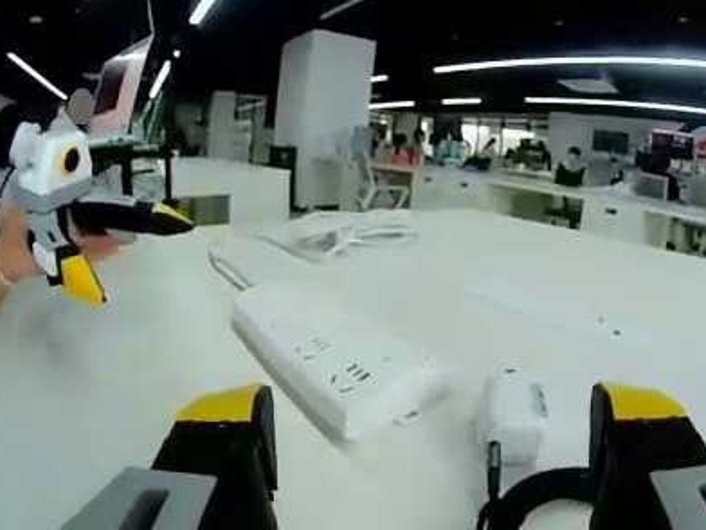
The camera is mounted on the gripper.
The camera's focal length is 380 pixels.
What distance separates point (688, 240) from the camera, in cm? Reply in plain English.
Along the camera's viewing axis, point (688, 240) is 216 cm out.
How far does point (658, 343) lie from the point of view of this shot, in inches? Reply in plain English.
Relative to the camera, point (658, 343) sits at a depth of 11 in.
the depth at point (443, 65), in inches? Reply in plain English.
Measured from the camera, point (443, 65) is 179 in away.
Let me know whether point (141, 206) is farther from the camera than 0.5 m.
no
